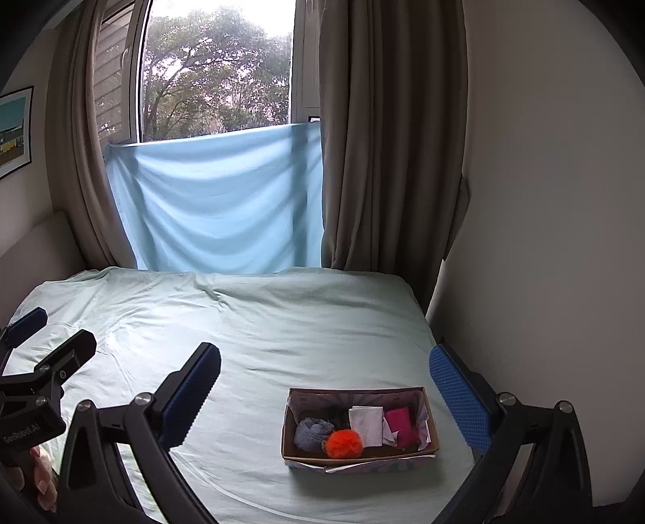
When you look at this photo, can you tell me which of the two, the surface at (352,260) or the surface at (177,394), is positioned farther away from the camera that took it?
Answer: That would be the surface at (352,260).
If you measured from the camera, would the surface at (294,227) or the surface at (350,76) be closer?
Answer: That would be the surface at (350,76).
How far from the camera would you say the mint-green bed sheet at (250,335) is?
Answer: I'd estimate 28.6 inches.
